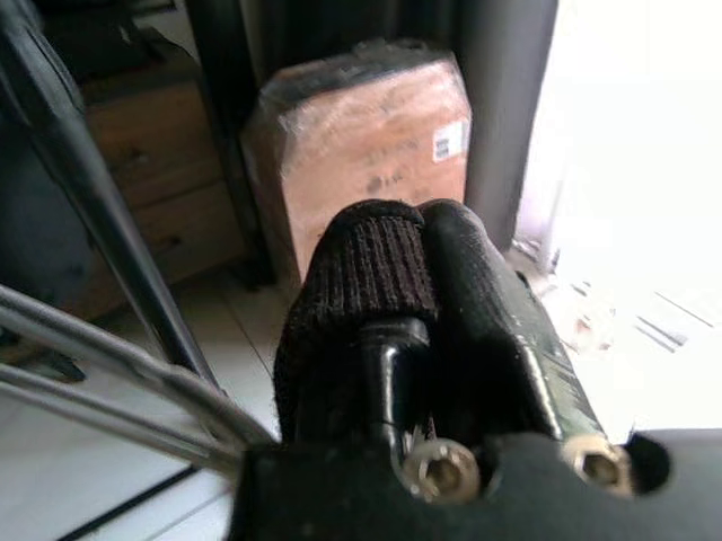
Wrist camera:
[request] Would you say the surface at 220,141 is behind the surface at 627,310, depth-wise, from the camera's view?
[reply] No.
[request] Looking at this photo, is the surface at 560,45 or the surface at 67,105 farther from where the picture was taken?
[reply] The surface at 560,45.
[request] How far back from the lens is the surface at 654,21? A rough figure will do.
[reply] About 0.70 meters.
